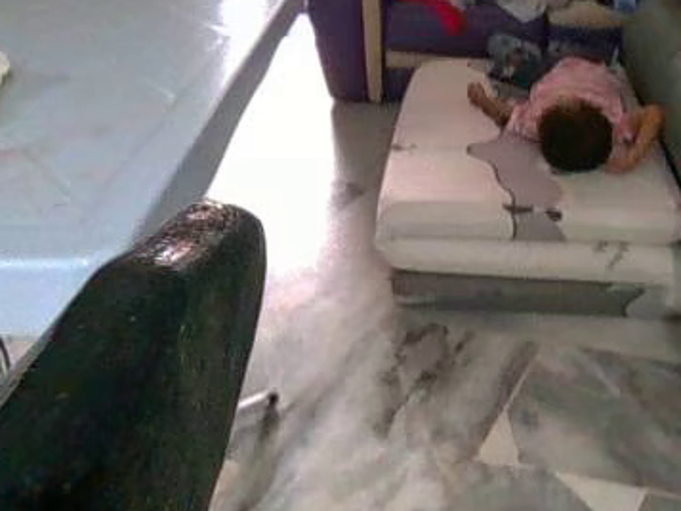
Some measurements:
### From the camera's point of view, which is nearer: pixel x=33, y=180 or pixel x=247, y=483?
pixel x=33, y=180

### Compute the norm of the vector from pixel x=81, y=222 to pixel x=321, y=428. Use m. Digits only.
0.898

### I'm wondering how far pixel x=134, y=410 is from pixel x=33, y=180. Use m. Digits only.
0.408

### Which one's further back, pixel x=81, y=222 or pixel x=46, y=98?
pixel x=46, y=98

### Compute the depth of pixel x=321, y=428 in camera coordinates. Use m. Digits only.
1.245

### I want to know how far pixel x=390, y=246 is from the camera. Use m. Digits only.
1.393

### Now find how far pixel x=46, y=98 is from pixel x=247, y=483. Use m. Digits only.
0.758

